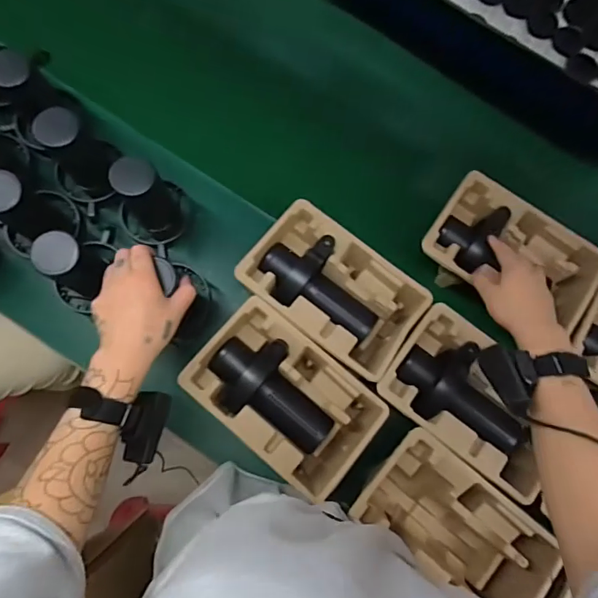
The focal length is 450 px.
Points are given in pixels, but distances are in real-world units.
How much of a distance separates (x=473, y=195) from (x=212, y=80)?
0.57 meters

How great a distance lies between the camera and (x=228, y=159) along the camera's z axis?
0.95m

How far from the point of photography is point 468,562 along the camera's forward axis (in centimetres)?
59.0

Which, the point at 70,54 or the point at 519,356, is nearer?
the point at 519,356

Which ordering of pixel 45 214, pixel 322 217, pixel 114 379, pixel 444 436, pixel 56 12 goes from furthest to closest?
pixel 56 12 → pixel 45 214 → pixel 322 217 → pixel 444 436 → pixel 114 379

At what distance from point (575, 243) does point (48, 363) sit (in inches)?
35.17

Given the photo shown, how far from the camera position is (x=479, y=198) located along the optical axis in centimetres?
63.7

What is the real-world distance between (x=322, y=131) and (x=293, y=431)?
614mm

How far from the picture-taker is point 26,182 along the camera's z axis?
2.127ft

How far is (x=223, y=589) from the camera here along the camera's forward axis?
8.69 inches

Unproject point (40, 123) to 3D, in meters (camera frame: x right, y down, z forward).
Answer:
(-0.306, -0.208, 0.534)

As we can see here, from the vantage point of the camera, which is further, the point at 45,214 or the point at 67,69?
the point at 67,69

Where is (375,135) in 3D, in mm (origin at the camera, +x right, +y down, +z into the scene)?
(147, -314, 866)

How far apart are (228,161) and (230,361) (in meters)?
0.53

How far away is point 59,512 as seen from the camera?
0.36 m

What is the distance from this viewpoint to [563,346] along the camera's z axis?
1.510 feet

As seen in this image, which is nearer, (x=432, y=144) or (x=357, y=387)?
(x=357, y=387)

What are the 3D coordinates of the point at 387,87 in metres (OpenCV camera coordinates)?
(0.164, -0.394, 0.837)

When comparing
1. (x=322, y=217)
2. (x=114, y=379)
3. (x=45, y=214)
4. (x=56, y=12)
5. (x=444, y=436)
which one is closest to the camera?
(x=114, y=379)

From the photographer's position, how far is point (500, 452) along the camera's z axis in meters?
0.55

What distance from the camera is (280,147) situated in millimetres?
937

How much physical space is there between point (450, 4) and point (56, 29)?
2.187 feet

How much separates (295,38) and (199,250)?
490 millimetres
